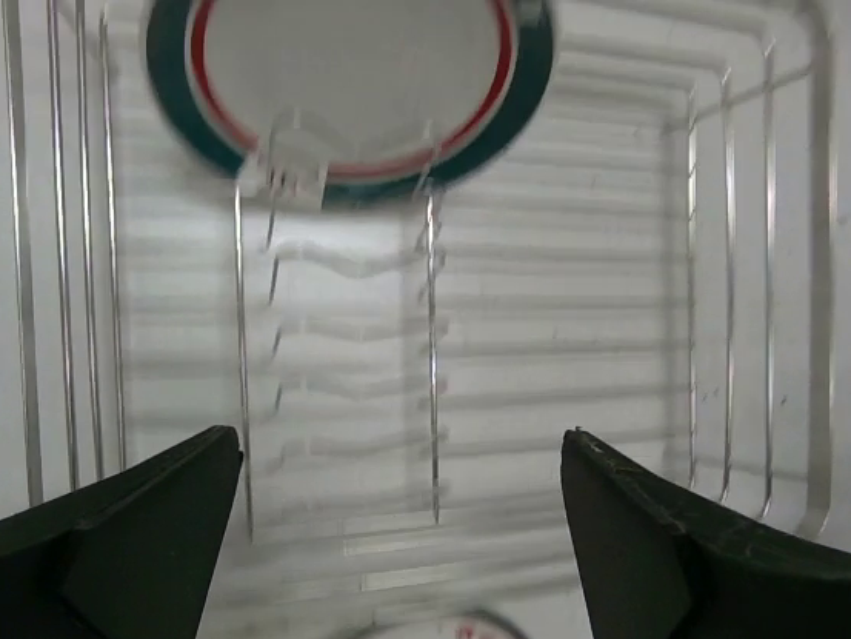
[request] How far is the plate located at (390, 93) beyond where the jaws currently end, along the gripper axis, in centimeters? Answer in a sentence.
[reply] The forward offset of the plate located at (390, 93) from the gripper's fingertips along the tool axis is 22.6 centimeters.
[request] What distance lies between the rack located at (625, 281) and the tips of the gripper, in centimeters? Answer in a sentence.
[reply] The distance separating the rack located at (625, 281) from the fingertips is 32.6 centimeters.
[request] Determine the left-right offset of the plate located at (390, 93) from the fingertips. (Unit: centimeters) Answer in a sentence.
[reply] With respect to the gripper tips, the lateral displacement of the plate located at (390, 93) is 1.0 centimeters to the left.
